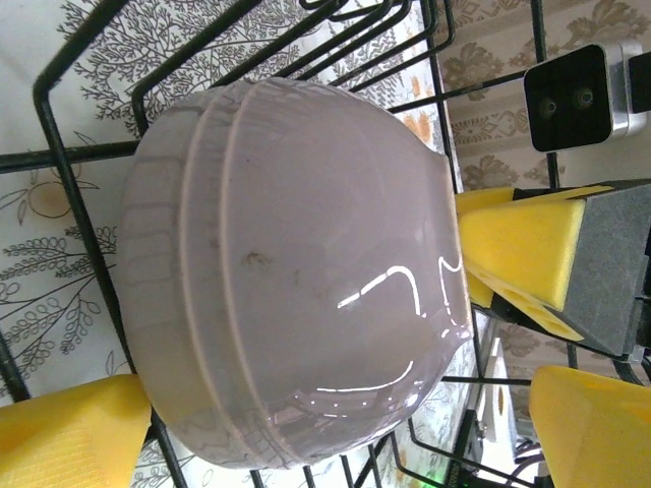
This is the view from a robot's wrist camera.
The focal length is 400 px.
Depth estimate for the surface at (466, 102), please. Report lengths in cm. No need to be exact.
51 centimetres

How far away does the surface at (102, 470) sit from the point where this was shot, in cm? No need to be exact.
8 centimetres

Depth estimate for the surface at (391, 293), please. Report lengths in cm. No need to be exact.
9 centimetres

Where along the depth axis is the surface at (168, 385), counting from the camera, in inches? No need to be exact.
3 inches

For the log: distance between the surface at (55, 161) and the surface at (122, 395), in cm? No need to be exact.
7 centimetres

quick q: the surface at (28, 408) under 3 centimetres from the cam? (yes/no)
no

